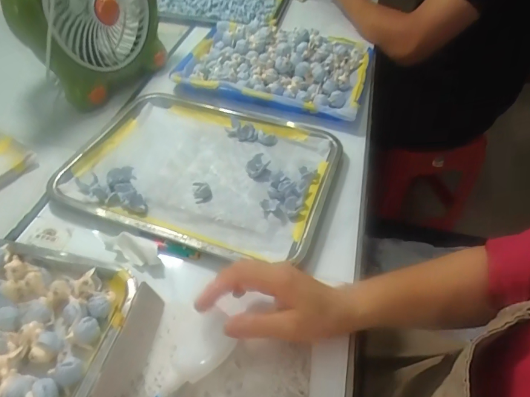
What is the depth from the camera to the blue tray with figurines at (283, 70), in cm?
66.6
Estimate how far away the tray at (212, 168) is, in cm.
52.0
